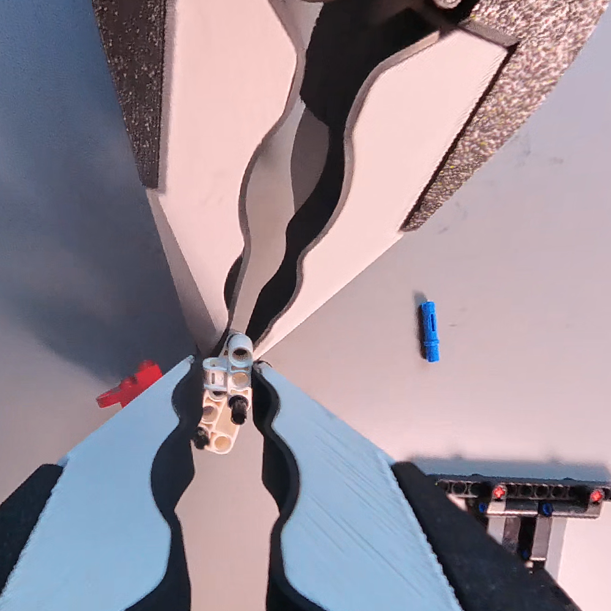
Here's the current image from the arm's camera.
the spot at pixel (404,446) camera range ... 211 millimeters.
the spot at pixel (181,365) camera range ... 123 millimeters.
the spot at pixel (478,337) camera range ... 219 millimeters.
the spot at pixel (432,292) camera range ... 211 millimeters.
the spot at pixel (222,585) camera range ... 187 millimeters.
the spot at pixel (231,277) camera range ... 135 millimeters.
